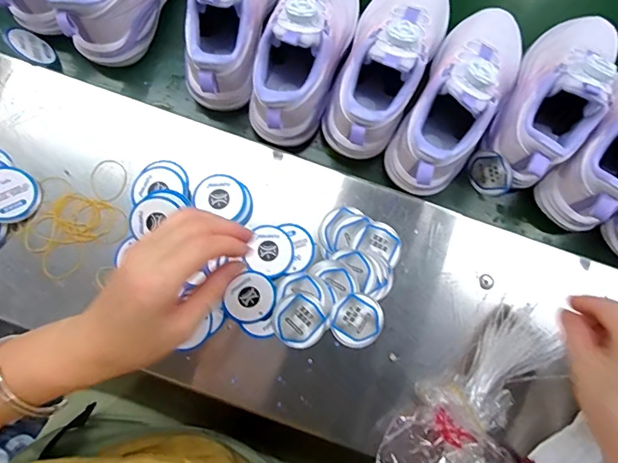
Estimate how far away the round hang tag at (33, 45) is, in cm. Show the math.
Opposite edges: (5, 32), (55, 62)
Actual size ≈ 6.2 cm
Apparent size = √((55 - 5)² + (62 - 32)²) = 58 px
Focal length ≈ 440 px
Distance = focal length × actual size / apparent size = 440 × 6.2 / 58 = 47.0 cm
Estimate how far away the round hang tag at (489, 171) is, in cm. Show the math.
Opposite edges: (489, 151), (489, 197)
Actual size ≈ 4.8 cm
Apparent size = 197 - 151 = 46 px
Distance = focal length × actual size / apparent size = 440 × 4.8 / 46 = 45.9 cm
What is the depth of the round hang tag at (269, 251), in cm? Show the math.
Opposite edges: (270, 225), (270, 278)
Actual size ≈ 5.0 cm
Apparent size = 278 - 225 = 53 px
Distance = focal length × actual size / apparent size = 440 × 5.0 / 53 = 41.5 cm
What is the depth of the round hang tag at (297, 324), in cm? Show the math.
Opposite edges: (300, 292), (300, 349)
Actual size ≈ 5.2 cm
Apparent size = 349 - 292 = 57 px
Distance = focal length × actual size / apparent size = 440 × 5.2 / 57 = 40.1 cm
